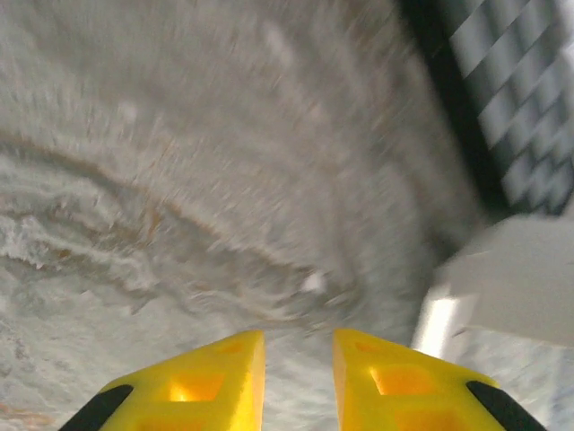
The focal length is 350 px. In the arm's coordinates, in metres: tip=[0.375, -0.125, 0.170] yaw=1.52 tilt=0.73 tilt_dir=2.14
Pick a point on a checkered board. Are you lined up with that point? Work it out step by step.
Checkered board: at (505, 40)
Going straight down, the gripper lands at: (155, 265)
Error right in the picture ≈ 0.321 m
Error up in the picture ≈ 0.195 m
Picture right, in the arm's axes = (cos(yaw), sin(yaw)) = (cos(1.52), sin(1.52)) = (0.051, 0.999)
Picture up, in the arm's axes = (-sin(yaw), cos(yaw)) = (-0.999, 0.051)
Move = error right × picture right + error up × picture up = 0.321 × (0.051, 0.999) + 0.195 × (-0.999, 0.051) = (-0.178, 0.331) m
New position = tip + move = (0.375, -0.125) + (-0.178, 0.331) = (0.197, 0.206) m
Length of the move = √((-0.178)² + 0.331²) = 0.376 m
Lined up (within 0.02 m)? 0.376 ≥ 0.02, so no
